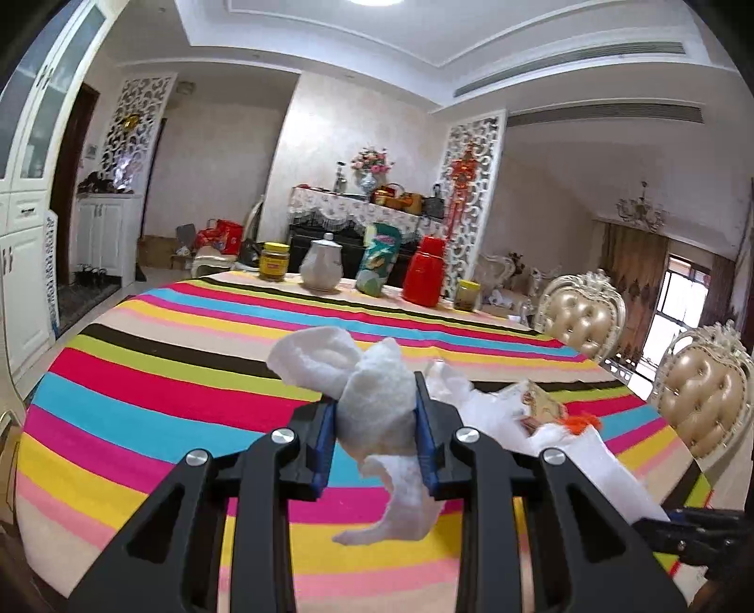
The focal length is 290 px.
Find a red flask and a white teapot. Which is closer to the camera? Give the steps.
Red flask: pixel (426, 271), depth: about 96.5 cm
White teapot: pixel (322, 263), depth: about 80.9 cm
Depths: 80.9 < 96.5
Closer to the camera: white teapot
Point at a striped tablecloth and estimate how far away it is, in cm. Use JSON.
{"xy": [165, 377], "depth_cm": 28.0}
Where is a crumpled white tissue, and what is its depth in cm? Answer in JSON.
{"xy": [377, 415], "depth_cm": 9.9}
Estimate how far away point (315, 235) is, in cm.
246.6
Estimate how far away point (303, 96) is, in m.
2.28
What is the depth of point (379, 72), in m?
2.15
